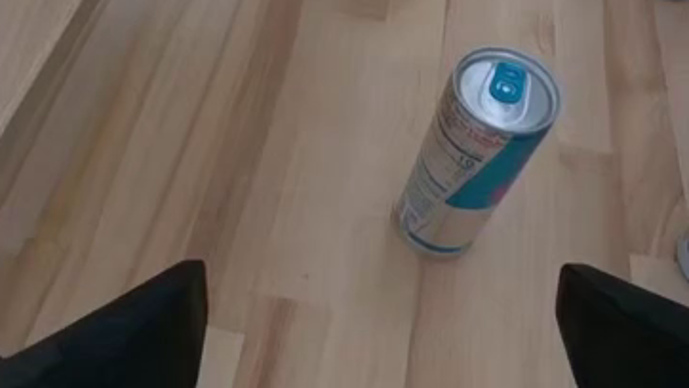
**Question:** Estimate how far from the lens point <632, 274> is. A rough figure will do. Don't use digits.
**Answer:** forty centimetres

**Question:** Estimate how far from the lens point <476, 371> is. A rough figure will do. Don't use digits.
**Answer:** thirty-five centimetres

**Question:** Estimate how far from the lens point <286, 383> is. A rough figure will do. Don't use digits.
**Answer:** thirty-four centimetres

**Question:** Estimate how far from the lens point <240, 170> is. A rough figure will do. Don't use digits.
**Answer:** forty centimetres

